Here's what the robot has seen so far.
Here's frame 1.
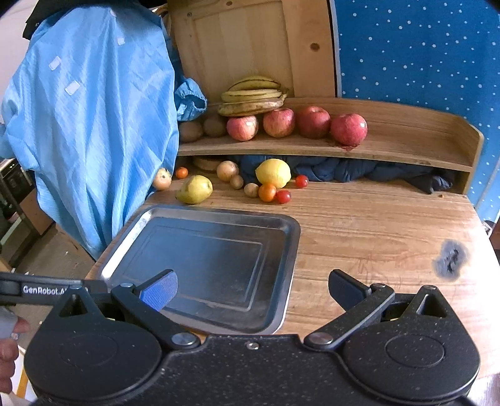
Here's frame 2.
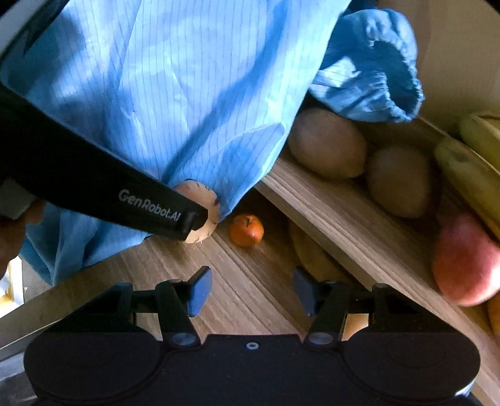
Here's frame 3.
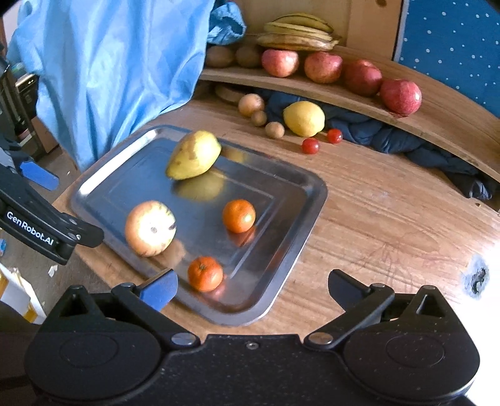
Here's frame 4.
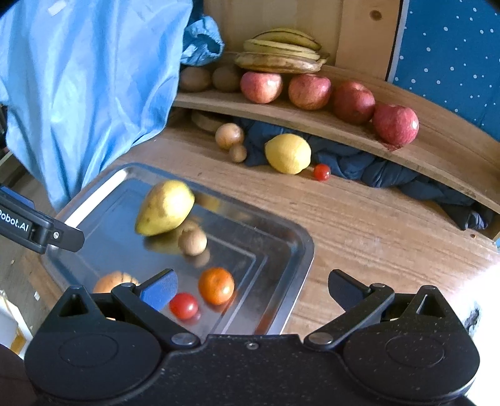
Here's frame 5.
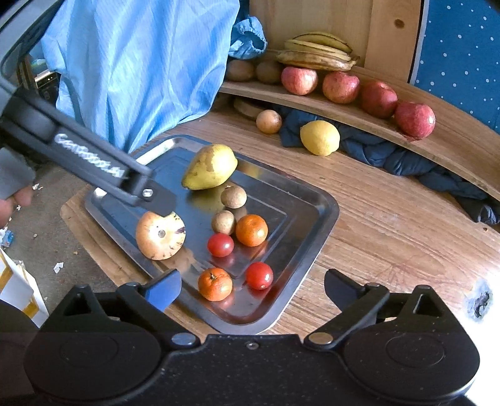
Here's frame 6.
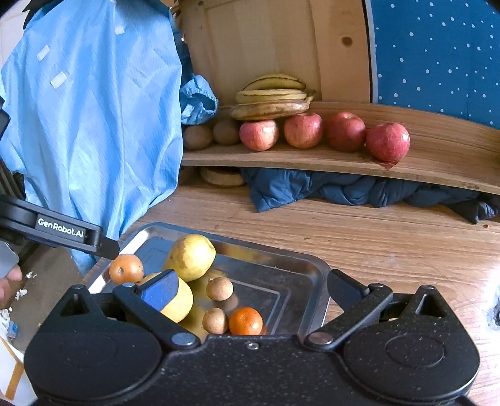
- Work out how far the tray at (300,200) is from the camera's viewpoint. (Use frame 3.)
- 25.9 cm
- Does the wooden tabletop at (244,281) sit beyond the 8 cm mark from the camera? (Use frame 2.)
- yes
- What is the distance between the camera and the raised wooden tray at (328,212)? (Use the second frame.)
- 14.6 cm
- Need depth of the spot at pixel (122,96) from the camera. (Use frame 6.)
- 31.6 cm
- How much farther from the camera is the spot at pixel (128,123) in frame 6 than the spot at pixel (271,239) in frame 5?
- 10.3 cm
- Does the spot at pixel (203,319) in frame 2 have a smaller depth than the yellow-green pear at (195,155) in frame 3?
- yes
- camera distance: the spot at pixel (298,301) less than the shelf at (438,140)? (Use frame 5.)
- yes
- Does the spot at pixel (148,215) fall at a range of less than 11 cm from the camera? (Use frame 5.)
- no
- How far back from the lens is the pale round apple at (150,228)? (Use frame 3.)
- 19.4 cm
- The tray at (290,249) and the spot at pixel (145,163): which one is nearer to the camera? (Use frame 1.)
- the tray at (290,249)
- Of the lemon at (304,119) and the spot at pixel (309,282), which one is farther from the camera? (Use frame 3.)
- the lemon at (304,119)
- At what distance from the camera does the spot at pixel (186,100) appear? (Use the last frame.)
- 39.4 cm
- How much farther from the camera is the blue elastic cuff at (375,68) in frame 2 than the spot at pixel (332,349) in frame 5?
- 6.7 cm
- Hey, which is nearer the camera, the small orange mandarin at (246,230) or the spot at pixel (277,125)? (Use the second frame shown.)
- the spot at pixel (277,125)
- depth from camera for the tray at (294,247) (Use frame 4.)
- 23.9 cm
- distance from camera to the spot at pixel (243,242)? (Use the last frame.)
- 29.1 cm
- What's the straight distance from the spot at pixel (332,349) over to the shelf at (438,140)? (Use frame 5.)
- 41.3 cm
